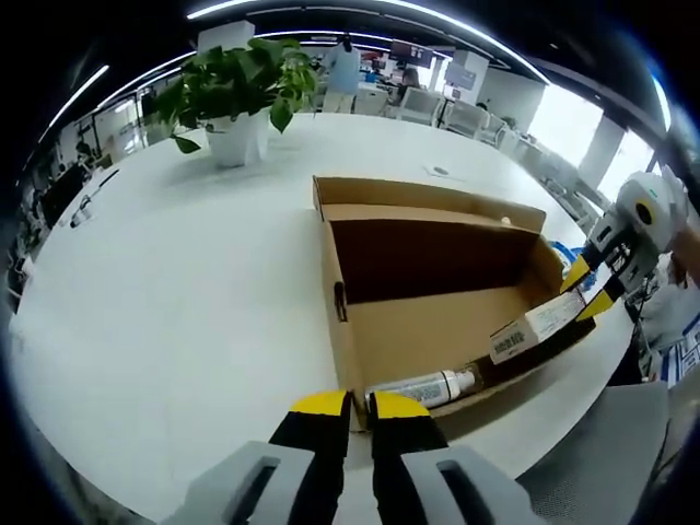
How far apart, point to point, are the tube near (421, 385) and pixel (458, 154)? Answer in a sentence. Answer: The distance from the tube near (421, 385) to pixel (458, 154) is 78.3 cm.
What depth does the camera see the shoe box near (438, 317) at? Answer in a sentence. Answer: The range from the camera to the shoe box near (438, 317) is 24.5 cm.
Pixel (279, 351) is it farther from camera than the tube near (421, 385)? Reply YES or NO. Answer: YES
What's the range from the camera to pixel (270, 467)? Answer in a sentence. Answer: The distance from the camera to pixel (270, 467) is 4.7 cm.
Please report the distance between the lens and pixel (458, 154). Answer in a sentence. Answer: Pixel (458, 154) appears at a camera distance of 65.8 cm.
